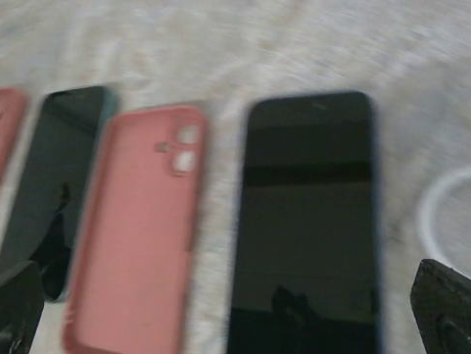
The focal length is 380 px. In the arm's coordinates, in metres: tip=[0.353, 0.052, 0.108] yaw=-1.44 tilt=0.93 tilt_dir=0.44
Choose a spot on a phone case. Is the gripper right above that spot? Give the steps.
Phone case: pixel (123, 322)
Spot straight below the gripper: (306, 295)
Offset right in the image ~ -0.103 m
Offset up in the image ~ -0.013 m
Image right, in the arm's axes = (cos(yaw), sin(yaw)) = (cos(-1.44), sin(-1.44)) = (0.130, -0.991)
Image up, in the arm's axes = (-sin(yaw), cos(yaw)) = (0.991, 0.130)
Move = offset right * image right + offset up * image up = -0.103 * (0.130, -0.991) + (-0.013) * (0.991, 0.130) = (-0.026, 0.100) m
New position = tip + move = (0.353, 0.052) + (-0.026, 0.100) = (0.327, 0.152) m
Distance to move = sqrt((-0.026)**2 + 0.100**2) = 0.103 m
Lined up (within 0.02 m)? 0.103 >= 0.02, so no
